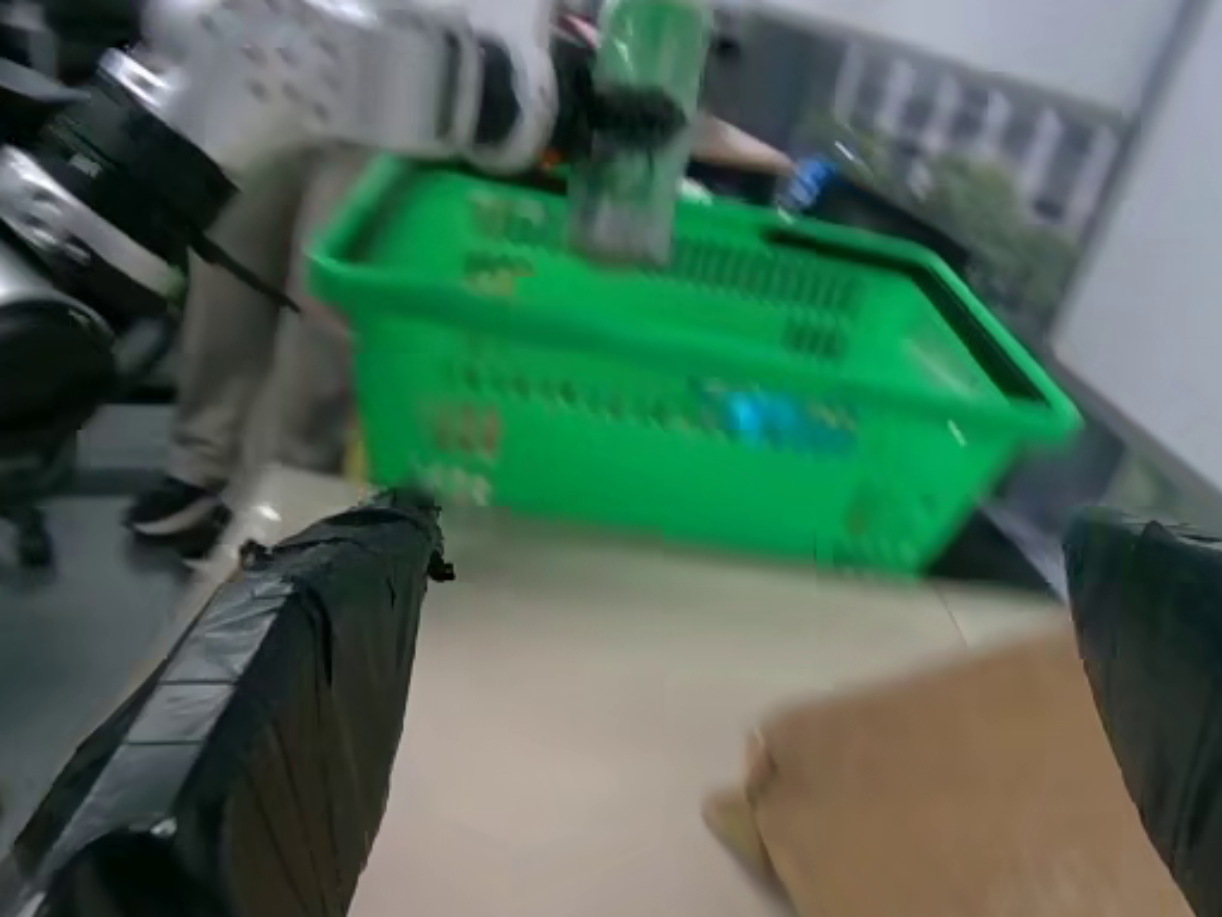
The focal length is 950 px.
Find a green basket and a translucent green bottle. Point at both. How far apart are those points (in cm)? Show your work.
Green basket: pixel (619, 371), depth: about 47.1 cm
Translucent green bottle: pixel (655, 15), depth: about 42.0 cm
Difference across the image: about 15.6 cm
Depth difference = 47.1 - 42.0 = 5.1 cm
Distance = sqrt(difference across the image^2 + depth difference^2) = sqrt(15.6^2 + 5.1^2) = 16.4 cm
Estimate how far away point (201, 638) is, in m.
0.066
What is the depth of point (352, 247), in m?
0.482
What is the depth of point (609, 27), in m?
0.427
